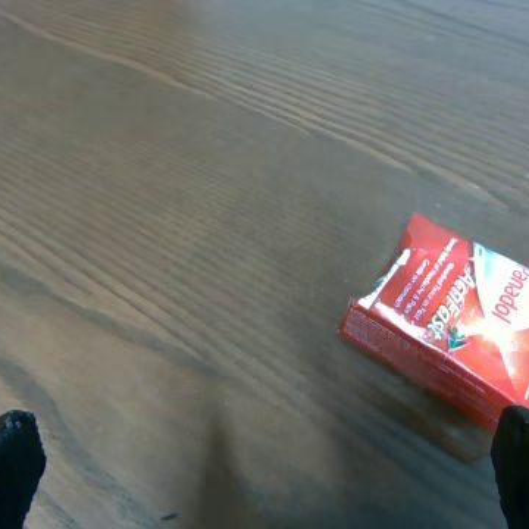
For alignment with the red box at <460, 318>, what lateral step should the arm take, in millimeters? 88 mm right
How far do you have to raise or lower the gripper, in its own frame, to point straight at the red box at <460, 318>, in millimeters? 37 mm down
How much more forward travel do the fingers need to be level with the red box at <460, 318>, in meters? Around 0.102 m
